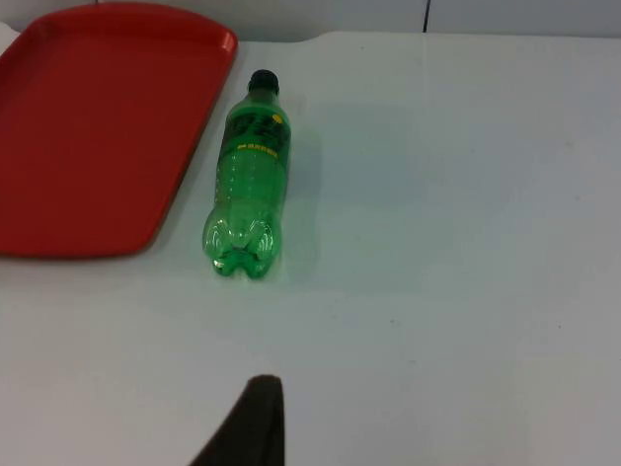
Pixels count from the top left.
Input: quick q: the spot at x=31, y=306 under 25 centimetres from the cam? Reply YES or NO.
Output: NO
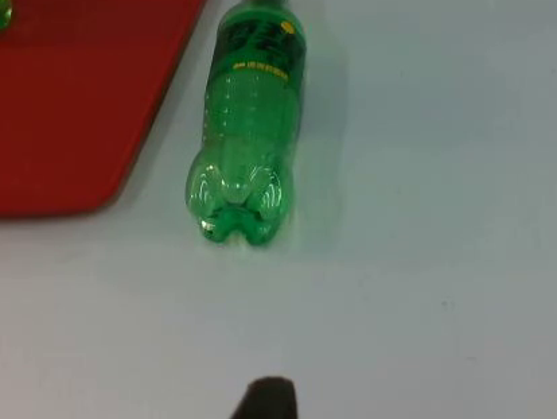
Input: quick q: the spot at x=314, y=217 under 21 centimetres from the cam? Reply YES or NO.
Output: NO
